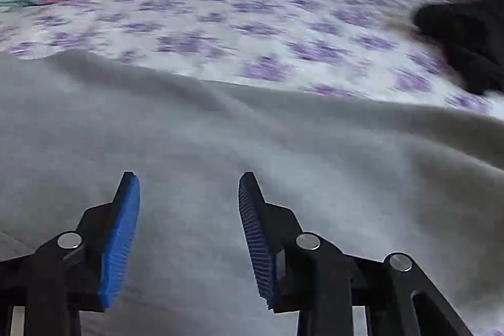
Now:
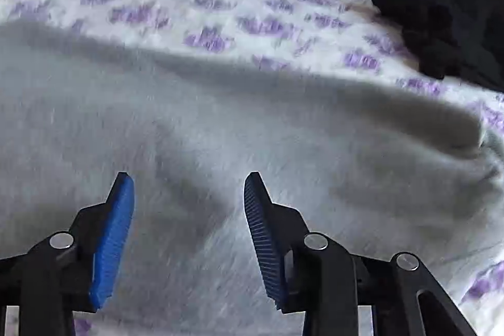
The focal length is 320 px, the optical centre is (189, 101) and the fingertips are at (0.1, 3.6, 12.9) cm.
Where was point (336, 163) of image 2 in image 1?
[386, 182]
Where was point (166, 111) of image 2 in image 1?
[227, 141]
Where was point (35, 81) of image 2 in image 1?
[84, 114]
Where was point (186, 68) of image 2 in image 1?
[247, 98]
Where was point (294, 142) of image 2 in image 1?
[348, 165]
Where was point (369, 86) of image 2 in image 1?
[422, 107]
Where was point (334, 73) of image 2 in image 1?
[390, 96]
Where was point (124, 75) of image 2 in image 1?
[185, 108]
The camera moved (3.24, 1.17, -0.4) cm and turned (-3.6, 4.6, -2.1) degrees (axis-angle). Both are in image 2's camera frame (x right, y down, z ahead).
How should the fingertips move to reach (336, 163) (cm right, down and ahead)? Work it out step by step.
In image 1: (386, 182)
Lens distortion: too large to triangulate
Estimated depth ≈ 16.1 cm
Right of the camera ≈ 8.1 cm
Down from the camera ≈ 3.4 cm
Offset = (right, down, depth) − fingertips = (8.1, 3.4, 16.1) − (0.1, 3.6, 12.9) = (8.0, -0.2, 3.2) cm
Is that point where the fingertips would close? no
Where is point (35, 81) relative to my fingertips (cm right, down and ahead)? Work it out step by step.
In image 1: (84, 114)
Lens distortion: too large to triangulate
Estimated depth ≈ 23.6 cm
Right of the camera ≈ -12.4 cm
Down from the camera ≈ -1.6 cm
Offset = (right, down, depth) − fingertips = (-12.4, -1.6, 23.6) − (0.1, 3.6, 12.9) = (-12.5, -5.2, 10.7) cm
Is that point where the fingertips would close? no
